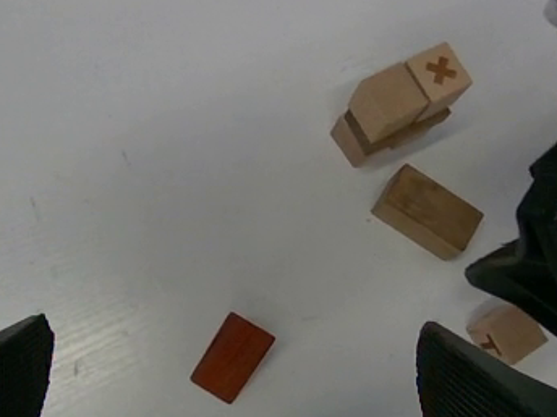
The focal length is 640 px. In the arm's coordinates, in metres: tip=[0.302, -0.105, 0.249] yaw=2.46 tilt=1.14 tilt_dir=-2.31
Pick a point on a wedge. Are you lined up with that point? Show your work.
Wedge: pixel (232, 356)
Spot straight below the gripper: (201, 385)
Gap right in the picture ≈ 0.017 m
Gap up in the picture ≈ 0.016 m
Picture right, in the arm's axes = (cos(yaw), sin(yaw)) = (cos(2.46), sin(2.46)) = (-0.777, 0.630)
Picture up, in the arm's axes = (-sin(yaw), cos(yaw)) = (-0.630, -0.777)
Move = gap right × picture right + gap up × picture up = 0.017 × (-0.777, 0.630) + 0.016 × (-0.630, -0.777) = (-0.023, -0.002) m
New position = tip + move = (0.302, -0.105) + (-0.023, -0.002) = (0.279, -0.107) m
Distance to move = √((-0.023)² + (-0.002)²) = 0.023 m
Lined up (within 0.02 m)? 0.023 ≥ 0.02, so no
